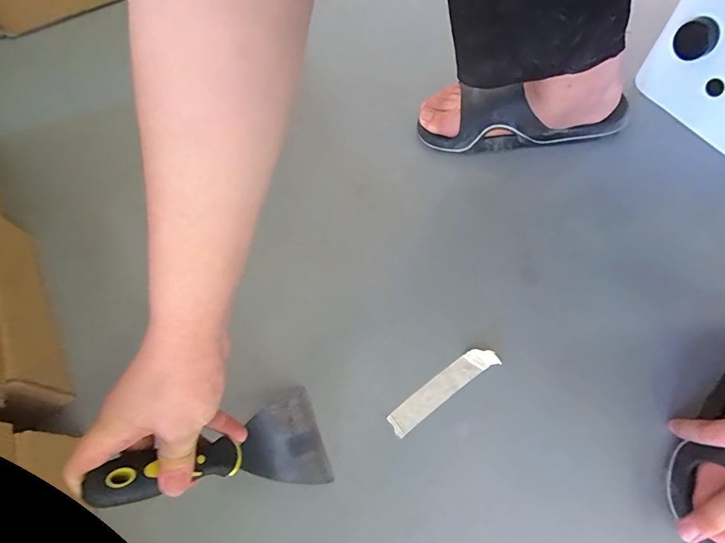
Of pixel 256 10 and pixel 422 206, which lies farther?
pixel 422 206

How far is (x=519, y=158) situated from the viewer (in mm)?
576

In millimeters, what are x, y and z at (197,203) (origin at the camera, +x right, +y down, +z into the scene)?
(-99, -41, 236)

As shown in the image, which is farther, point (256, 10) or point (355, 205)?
point (355, 205)

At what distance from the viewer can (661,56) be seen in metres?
0.525

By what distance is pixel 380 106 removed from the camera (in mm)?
818

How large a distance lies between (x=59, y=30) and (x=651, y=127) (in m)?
1.118

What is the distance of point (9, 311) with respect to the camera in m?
0.479

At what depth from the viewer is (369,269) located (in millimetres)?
551

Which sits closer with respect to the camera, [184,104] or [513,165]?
[184,104]

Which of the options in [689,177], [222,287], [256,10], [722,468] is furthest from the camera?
[689,177]

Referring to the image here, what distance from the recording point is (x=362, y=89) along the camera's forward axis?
2.563ft

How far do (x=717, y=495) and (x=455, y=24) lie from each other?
476mm

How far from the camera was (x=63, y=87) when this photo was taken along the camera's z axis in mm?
941

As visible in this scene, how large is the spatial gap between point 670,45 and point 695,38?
32 millimetres

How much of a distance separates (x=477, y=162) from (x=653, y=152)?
0.819 ft

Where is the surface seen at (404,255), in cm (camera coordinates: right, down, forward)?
(6.0, -2.2, 56.3)

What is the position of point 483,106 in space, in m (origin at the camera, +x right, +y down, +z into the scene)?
(0.162, -0.223, 0.528)

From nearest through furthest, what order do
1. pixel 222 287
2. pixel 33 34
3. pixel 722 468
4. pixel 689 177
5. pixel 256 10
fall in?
1. pixel 256 10
2. pixel 222 287
3. pixel 722 468
4. pixel 689 177
5. pixel 33 34

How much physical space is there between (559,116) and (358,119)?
1.374 feet

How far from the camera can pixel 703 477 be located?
0.336m

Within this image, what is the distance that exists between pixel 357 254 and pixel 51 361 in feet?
1.402

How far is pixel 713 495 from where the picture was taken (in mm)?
321
